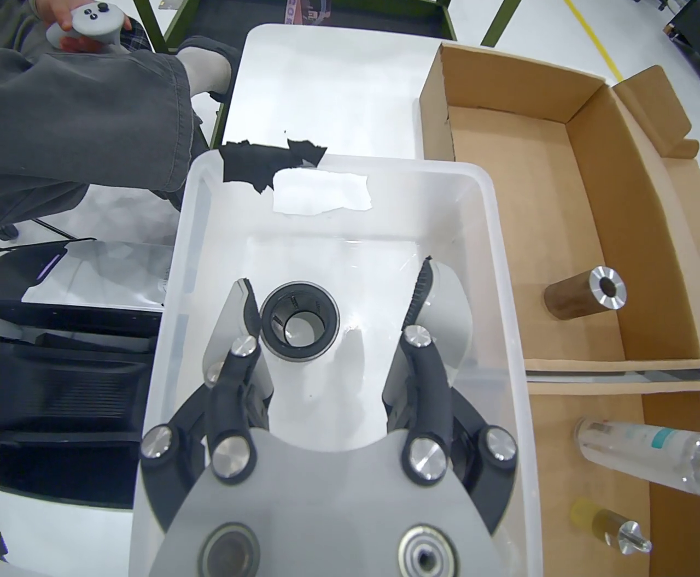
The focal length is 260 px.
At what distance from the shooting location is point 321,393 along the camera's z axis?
0.219 metres

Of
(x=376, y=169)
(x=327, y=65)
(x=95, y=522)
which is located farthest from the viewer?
(x=95, y=522)

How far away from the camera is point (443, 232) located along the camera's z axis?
22.2 centimetres

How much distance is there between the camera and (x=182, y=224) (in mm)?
149

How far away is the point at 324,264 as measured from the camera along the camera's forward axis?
251 millimetres

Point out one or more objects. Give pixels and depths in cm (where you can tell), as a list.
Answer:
- cylinder (585, 293): 20.8 cm
- black ring-shaped bushing (301, 320)
- controller (82, 25): 29.5 cm
- clear plastic bin (494, 234)

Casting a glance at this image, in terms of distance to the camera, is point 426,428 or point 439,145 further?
point 439,145

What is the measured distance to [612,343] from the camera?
9.59 inches

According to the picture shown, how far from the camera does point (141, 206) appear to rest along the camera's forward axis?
862mm

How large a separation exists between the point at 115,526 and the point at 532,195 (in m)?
0.837

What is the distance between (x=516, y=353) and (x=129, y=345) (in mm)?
720

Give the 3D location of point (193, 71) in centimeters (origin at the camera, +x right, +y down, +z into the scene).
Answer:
(-23.8, -33.4, 39.6)

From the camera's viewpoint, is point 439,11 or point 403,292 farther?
point 439,11

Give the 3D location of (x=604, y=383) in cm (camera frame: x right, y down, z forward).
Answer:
(18.2, 7.2, 16.8)

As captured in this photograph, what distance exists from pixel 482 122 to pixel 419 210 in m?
0.200

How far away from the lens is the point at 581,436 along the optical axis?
0.211m

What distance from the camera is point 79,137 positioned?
239mm

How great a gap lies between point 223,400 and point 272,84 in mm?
372
